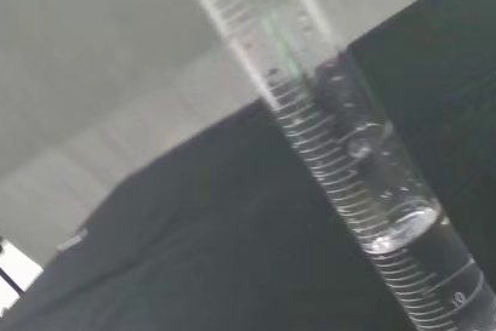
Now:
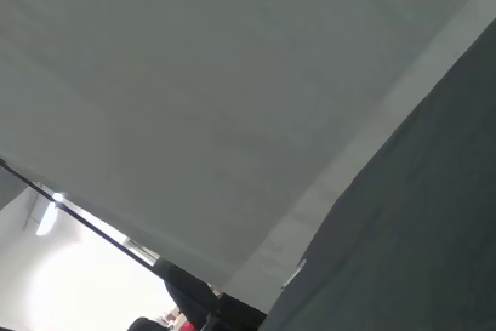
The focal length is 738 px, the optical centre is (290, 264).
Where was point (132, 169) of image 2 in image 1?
out of view
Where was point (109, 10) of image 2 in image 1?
out of view
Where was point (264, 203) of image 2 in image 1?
[41, 134]
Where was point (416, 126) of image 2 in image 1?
[219, 144]
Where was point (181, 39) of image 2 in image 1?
out of view
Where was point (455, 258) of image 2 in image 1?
[241, 326]
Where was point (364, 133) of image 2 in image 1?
[159, 97]
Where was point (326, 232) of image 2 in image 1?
[114, 211]
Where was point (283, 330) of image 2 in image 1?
[59, 307]
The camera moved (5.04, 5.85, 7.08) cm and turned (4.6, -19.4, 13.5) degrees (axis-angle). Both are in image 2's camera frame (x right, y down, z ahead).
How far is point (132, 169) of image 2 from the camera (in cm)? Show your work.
Same point in image 1: out of view, so can't triangulate
Depth by eye ≈ 174.6 cm
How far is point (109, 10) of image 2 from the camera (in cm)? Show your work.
Same point in image 1: out of view, so can't triangulate
Depth by eye ≈ 152.5 cm
